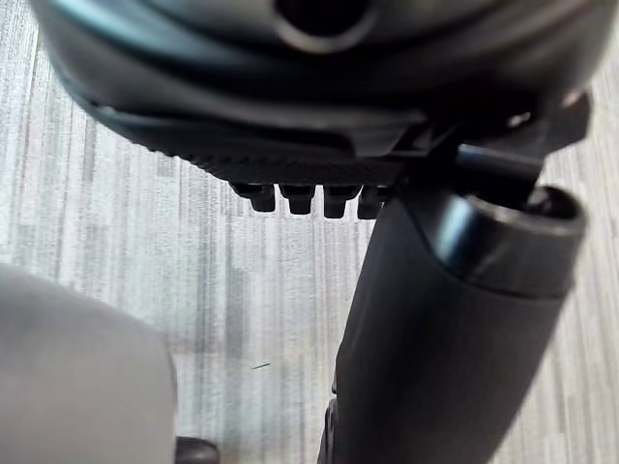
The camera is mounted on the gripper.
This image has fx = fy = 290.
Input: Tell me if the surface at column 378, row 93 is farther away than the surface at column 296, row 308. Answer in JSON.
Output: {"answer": false}
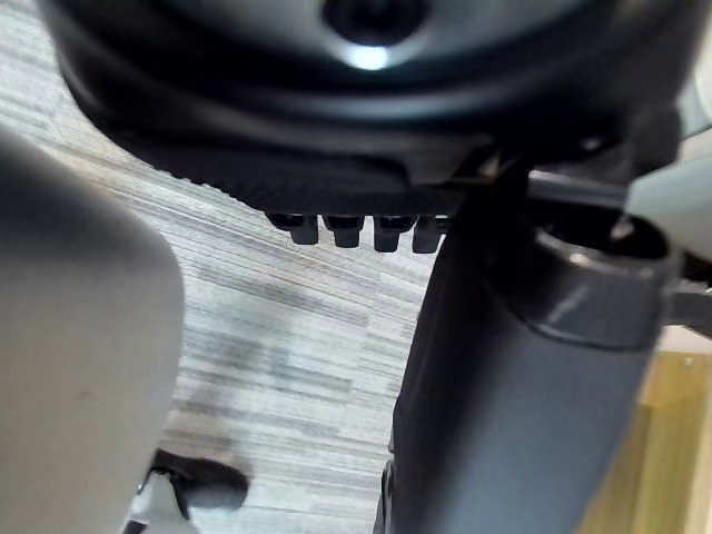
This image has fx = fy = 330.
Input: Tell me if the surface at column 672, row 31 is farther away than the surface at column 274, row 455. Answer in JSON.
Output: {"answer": false}
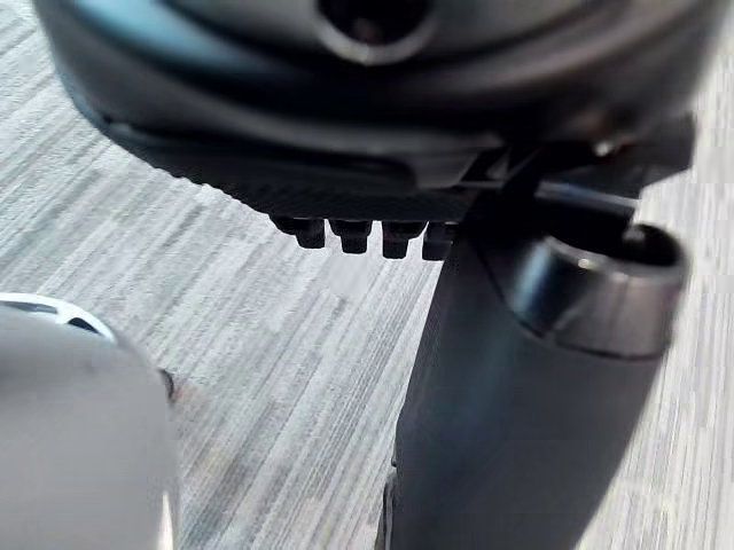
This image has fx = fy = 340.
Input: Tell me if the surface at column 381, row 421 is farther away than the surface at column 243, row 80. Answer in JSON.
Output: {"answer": true}
